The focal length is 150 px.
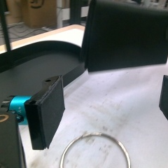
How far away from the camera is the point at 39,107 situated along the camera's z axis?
7.3 centimetres

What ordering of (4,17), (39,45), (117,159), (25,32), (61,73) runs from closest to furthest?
(117,159), (4,17), (61,73), (39,45), (25,32)

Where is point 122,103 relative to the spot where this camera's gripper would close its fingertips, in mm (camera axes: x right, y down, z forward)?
(52, 32, 171)

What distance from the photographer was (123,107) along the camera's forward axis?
275 millimetres

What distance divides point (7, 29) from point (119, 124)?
0.276m

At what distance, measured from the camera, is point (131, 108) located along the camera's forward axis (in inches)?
10.77

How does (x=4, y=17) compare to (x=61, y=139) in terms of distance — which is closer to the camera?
(x=61, y=139)

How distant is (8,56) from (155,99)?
32.9 cm

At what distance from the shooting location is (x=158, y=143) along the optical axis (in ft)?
0.709

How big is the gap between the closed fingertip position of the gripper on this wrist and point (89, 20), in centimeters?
12.1

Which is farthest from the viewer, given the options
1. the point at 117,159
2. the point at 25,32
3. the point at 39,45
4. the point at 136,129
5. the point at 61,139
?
the point at 25,32

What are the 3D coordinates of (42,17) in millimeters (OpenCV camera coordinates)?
(-631, -1040, 2411)

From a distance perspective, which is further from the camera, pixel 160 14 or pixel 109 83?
pixel 109 83

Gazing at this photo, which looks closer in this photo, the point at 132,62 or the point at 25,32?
the point at 132,62

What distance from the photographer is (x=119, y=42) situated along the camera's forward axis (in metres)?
0.220

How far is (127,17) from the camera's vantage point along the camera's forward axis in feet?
0.678

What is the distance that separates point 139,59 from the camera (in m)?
0.254

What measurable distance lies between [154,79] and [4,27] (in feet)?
1.133

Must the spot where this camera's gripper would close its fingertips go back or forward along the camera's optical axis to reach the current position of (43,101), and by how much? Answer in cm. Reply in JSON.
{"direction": "back", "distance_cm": 3.5}

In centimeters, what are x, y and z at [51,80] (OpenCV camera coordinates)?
(-2.0, -0.2, 9.8)

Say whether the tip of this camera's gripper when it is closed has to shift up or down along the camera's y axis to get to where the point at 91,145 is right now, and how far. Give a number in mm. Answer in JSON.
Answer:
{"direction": "down", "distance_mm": 79}

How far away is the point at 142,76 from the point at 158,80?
4.1cm

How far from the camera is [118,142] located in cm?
21.3

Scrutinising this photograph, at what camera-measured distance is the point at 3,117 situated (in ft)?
0.223

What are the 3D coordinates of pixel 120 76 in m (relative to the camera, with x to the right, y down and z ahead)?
(0.088, -0.019, 0.362)

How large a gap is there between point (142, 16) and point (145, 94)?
6.30 inches

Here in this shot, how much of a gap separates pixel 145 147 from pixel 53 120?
17.5 centimetres
